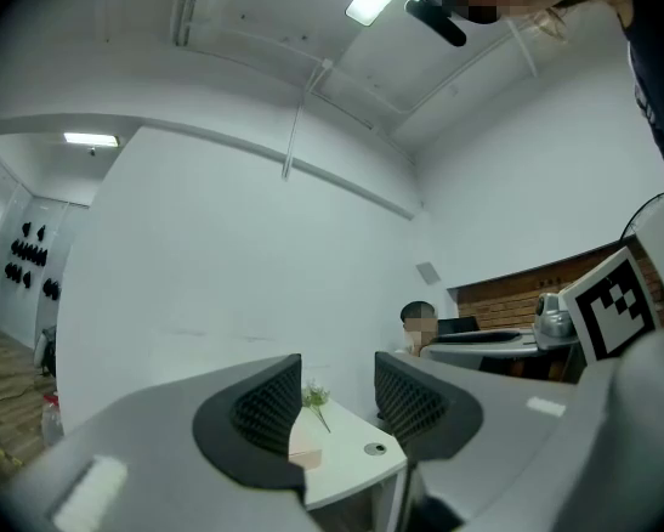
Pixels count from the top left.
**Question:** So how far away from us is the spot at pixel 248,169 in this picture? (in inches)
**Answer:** 39.3 inches

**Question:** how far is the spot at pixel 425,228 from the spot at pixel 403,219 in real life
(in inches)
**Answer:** 9.3 inches

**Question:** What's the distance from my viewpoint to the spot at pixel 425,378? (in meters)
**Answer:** 0.075 meters

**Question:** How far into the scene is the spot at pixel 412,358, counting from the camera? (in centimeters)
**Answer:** 9.8 centimeters

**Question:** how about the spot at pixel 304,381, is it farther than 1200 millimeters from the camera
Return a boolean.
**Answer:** False

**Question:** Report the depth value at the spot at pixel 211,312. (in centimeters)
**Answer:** 72.6 centimeters

